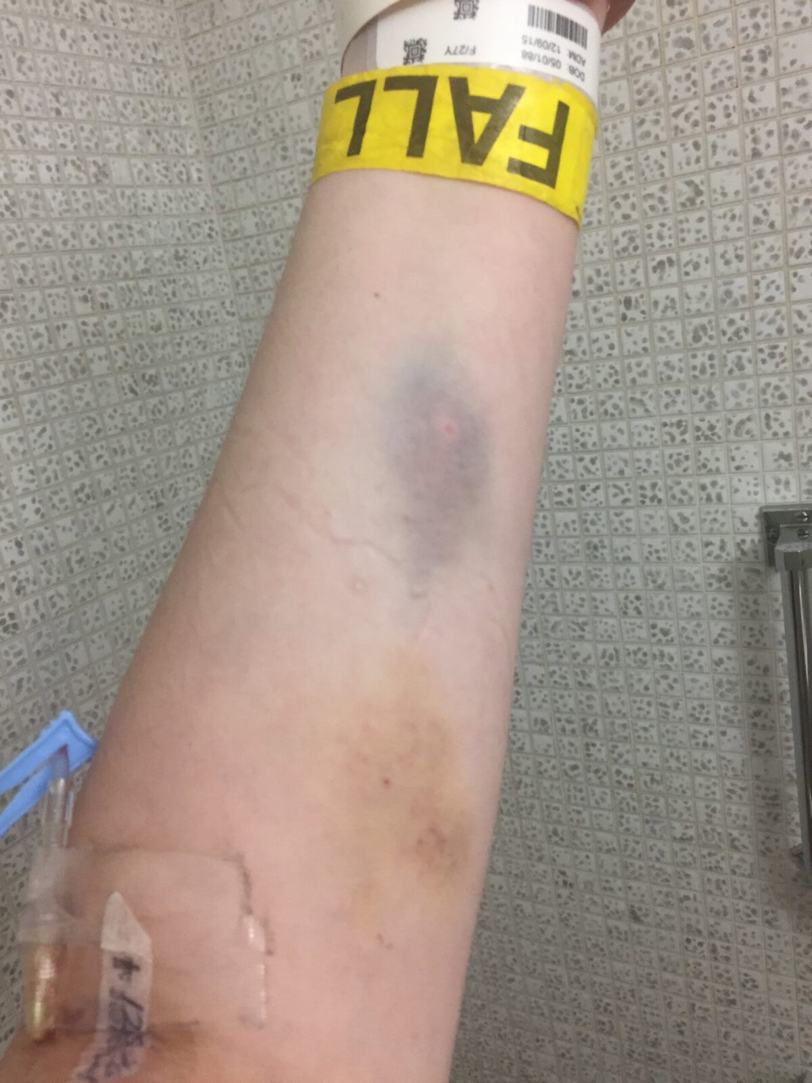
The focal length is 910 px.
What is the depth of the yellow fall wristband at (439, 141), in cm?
21.7
